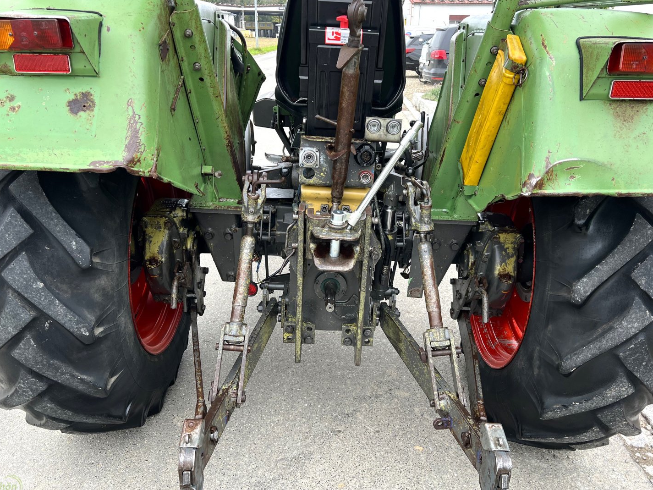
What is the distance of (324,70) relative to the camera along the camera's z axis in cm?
217

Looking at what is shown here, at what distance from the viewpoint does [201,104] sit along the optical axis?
2062mm

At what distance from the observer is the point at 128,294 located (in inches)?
79.6

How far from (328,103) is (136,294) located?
1382mm

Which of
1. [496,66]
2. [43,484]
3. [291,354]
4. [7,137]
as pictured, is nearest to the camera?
[7,137]

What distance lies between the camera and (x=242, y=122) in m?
3.01

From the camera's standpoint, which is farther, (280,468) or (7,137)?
(280,468)

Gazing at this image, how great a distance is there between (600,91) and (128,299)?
1.83m

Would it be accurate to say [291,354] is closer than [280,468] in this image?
No

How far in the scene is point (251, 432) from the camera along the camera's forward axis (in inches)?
98.9

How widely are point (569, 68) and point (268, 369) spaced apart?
2217mm

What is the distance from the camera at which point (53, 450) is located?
2385 millimetres

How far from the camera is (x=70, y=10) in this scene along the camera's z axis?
1612 mm

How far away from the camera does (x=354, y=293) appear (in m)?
2.27

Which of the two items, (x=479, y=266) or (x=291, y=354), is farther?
(x=291, y=354)

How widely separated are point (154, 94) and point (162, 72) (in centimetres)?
13

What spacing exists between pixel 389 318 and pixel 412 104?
995cm

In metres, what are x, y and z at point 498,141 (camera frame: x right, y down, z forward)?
(0.64, -0.38, 1.88)

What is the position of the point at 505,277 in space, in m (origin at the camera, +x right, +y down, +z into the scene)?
(0.78, 0.14, 2.21)

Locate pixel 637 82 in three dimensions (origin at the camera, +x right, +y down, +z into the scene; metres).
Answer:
(0.95, -0.50, 1.54)

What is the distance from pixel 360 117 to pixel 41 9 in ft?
4.19

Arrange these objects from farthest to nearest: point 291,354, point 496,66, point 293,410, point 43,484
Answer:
point 291,354, point 293,410, point 43,484, point 496,66

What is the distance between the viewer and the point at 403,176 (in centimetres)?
261
